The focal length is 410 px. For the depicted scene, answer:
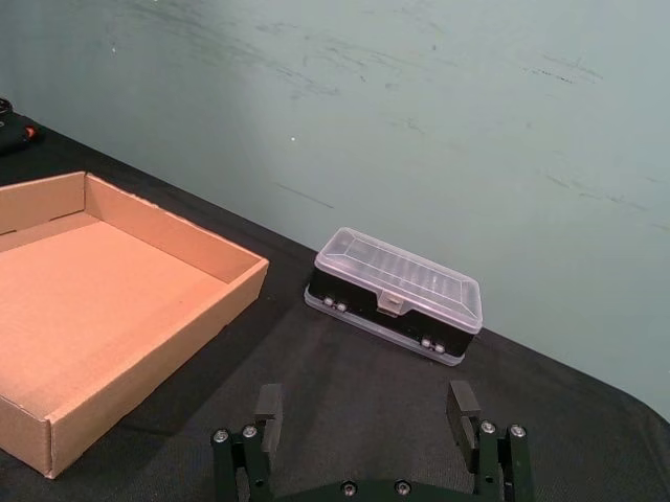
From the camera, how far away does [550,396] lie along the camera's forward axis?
377 millimetres

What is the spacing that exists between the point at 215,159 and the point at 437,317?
58.7cm

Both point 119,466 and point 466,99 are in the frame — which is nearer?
point 119,466

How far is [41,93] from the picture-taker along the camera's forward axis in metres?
0.88

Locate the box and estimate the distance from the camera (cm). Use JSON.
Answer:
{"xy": [115, 303], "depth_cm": 30.0}

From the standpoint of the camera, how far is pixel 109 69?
2.615 feet

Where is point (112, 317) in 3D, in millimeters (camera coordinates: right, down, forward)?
(-156, 46, 288)

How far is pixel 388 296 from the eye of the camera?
0.35 meters

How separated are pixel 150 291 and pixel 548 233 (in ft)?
1.85

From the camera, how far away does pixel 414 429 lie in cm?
29.1

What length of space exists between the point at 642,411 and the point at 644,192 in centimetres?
31.6

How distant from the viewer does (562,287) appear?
0.65 m

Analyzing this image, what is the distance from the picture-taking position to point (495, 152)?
615mm

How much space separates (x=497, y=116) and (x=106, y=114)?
75.1 centimetres

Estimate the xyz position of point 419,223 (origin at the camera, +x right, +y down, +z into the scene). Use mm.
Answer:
(143, -48, 694)

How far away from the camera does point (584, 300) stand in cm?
64.4

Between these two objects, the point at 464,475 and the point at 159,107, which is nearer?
the point at 464,475

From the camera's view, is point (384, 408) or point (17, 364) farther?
point (384, 408)
